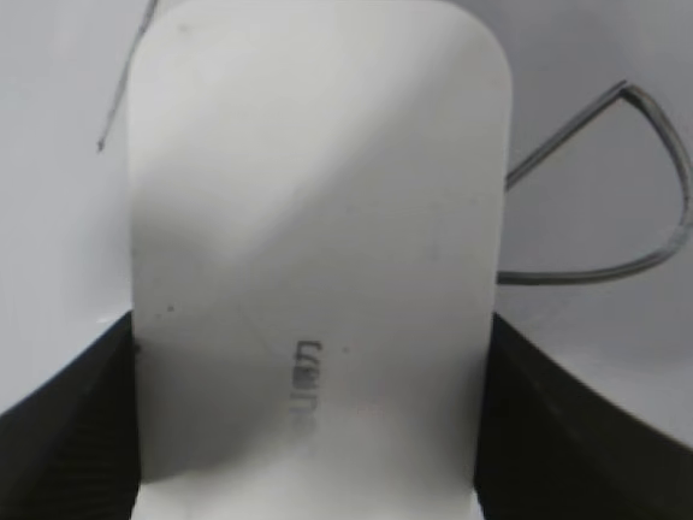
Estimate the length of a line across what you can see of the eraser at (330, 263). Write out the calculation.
Actual size ≈ 5.8 cm
Edge pixels: (132, 263), (496, 263)
Apparent size = 496 - 132 = 364 px
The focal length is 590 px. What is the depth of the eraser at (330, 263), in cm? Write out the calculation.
Distance from the camera = focal length × actual size / apparent size = 590 × 5.8 / 364 = 9.4 cm
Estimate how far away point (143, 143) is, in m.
0.09
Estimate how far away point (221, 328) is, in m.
0.10
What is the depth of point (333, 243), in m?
0.09
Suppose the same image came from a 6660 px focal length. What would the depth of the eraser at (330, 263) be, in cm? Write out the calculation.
Distance from the camera = focal length × actual size / apparent size = 6660 × 5.8 / 364 = 106.1 cm
